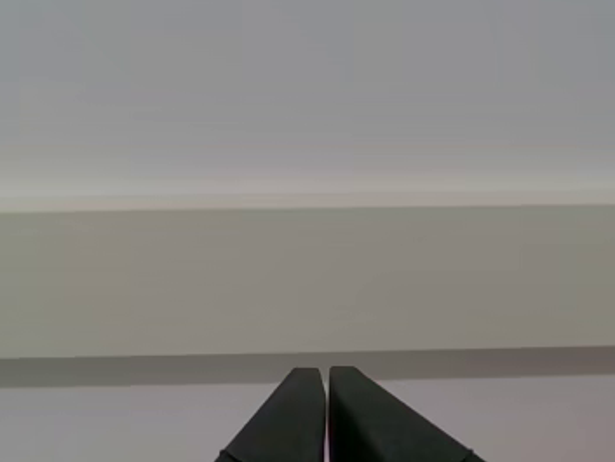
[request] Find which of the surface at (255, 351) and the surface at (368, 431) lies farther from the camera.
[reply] surface at (255, 351)
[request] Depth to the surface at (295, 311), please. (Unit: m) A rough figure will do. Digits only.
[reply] 0.47
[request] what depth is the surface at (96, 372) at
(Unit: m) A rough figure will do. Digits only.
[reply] 0.48
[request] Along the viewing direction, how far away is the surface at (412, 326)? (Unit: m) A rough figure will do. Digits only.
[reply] 0.48
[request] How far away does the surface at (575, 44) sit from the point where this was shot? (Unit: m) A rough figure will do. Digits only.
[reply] 0.45
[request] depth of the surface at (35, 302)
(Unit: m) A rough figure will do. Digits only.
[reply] 0.45
